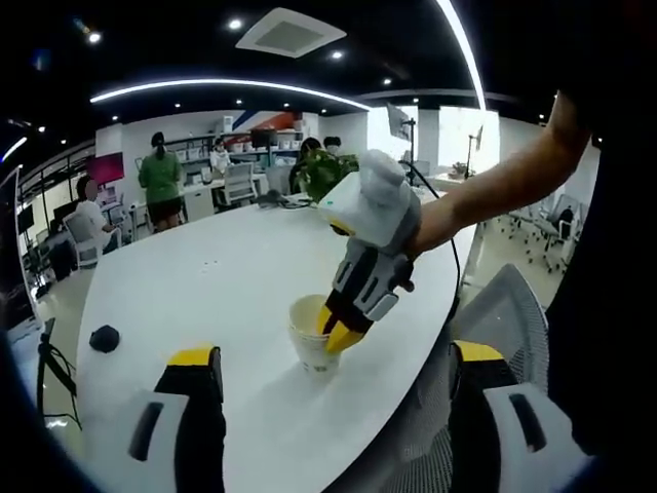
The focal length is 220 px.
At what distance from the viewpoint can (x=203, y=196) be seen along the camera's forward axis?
249.1 centimetres

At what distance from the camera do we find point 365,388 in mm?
254

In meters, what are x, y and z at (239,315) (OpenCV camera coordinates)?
(-0.186, 0.139, 0.389)

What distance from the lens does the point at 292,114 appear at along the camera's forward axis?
5.898 metres

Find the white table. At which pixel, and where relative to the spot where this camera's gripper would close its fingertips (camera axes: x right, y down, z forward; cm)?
(205,277), offset (-34.0, 3.5, 38.5)

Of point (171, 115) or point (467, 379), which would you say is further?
point (171, 115)

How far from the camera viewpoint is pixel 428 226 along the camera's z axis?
0.661 ft

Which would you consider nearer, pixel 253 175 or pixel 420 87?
pixel 253 175

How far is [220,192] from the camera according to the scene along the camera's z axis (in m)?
2.771

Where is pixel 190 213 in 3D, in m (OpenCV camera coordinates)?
(-1.871, -0.431, 2.384)

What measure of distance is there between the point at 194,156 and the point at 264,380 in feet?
17.459

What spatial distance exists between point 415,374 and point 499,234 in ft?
12.862

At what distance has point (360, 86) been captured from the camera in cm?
427.1

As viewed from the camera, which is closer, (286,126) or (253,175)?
(253,175)

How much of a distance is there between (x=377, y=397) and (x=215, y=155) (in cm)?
446.5

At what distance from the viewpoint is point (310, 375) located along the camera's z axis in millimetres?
275

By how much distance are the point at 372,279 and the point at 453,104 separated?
6.111 metres

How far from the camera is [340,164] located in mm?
860
